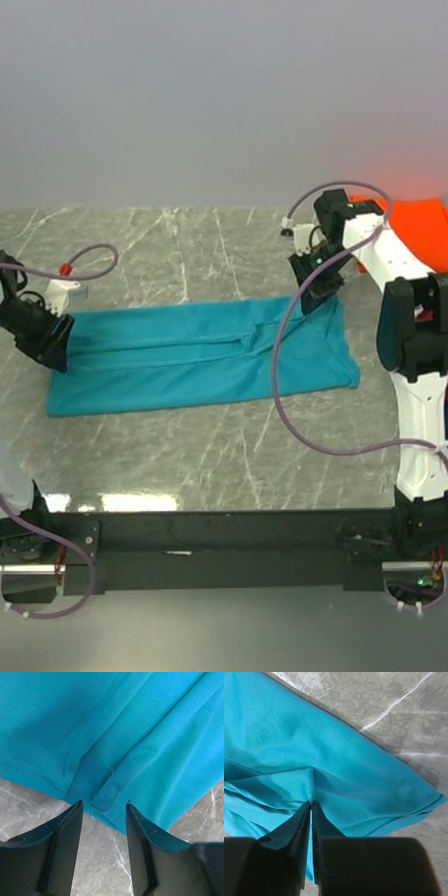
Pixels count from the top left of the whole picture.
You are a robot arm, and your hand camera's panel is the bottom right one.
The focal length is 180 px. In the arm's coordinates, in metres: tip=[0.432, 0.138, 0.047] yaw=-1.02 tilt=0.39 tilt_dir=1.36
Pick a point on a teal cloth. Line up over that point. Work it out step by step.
Teal cloth: pixel (281, 737)
Going straight down, the gripper lands at: (320, 788)
Offset right in the picture ~ -0.033 m
Offset up in the picture ~ 0.044 m
Picture right, in the arm's axes = (cos(yaw), sin(yaw)) = (cos(-1.02), sin(-1.02)) = (0.523, -0.852)
Picture up, in the arm's axes = (-sin(yaw), cos(yaw)) = (0.852, 0.523)
Move = offset right * picture right + offset up * picture up = -0.033 * (0.523, -0.852) + 0.044 * (0.852, 0.523) = (0.020, 0.051) m
Goal = tip + move = (0.432, 0.138) + (0.020, 0.051) = (0.452, 0.189) m
Length of the move = sqrt(0.020**2 + 0.051**2) = 0.055 m
Lined up before the move (within 0.02 m)? 0.055 >= 0.02, so no
